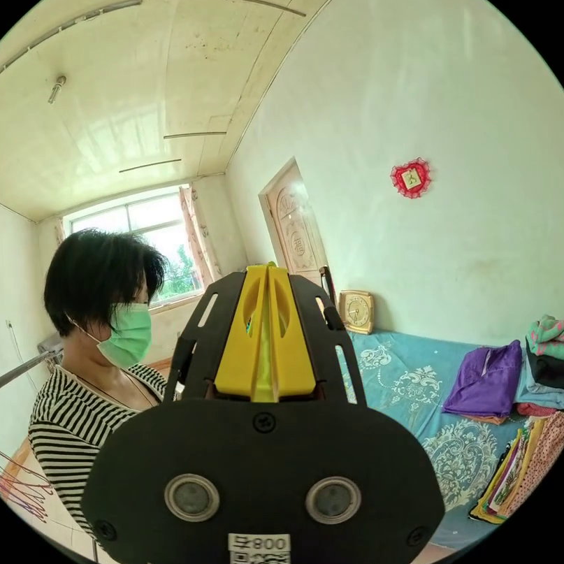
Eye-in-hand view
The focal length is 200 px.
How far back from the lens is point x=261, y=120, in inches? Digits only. 89.5
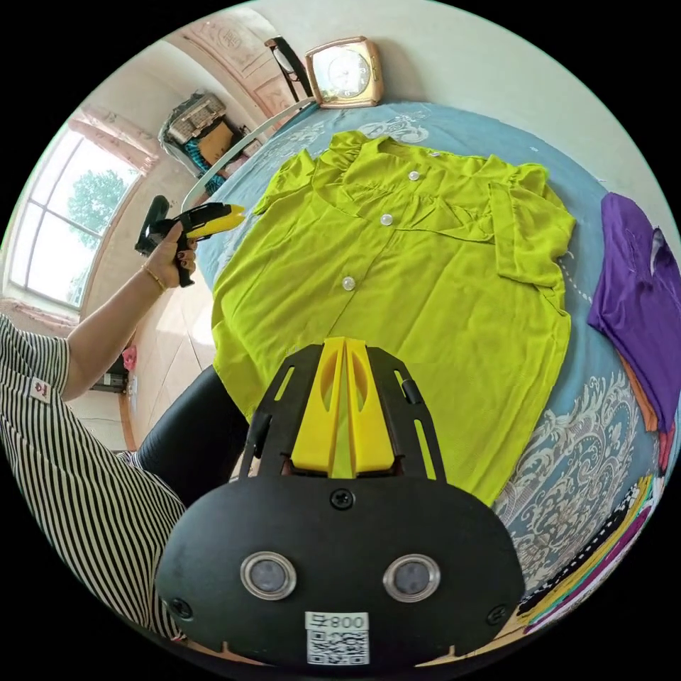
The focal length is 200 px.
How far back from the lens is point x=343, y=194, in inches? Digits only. 14.8
